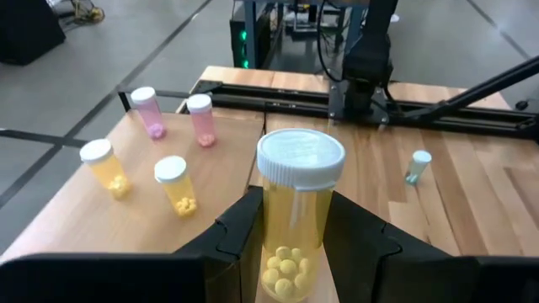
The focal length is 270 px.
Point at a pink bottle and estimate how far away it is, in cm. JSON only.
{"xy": [143, 96], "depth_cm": 30.9}
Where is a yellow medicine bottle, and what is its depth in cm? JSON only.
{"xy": [300, 155], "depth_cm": 8.6}
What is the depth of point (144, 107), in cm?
31.3
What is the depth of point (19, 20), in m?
2.286
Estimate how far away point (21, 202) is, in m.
1.420
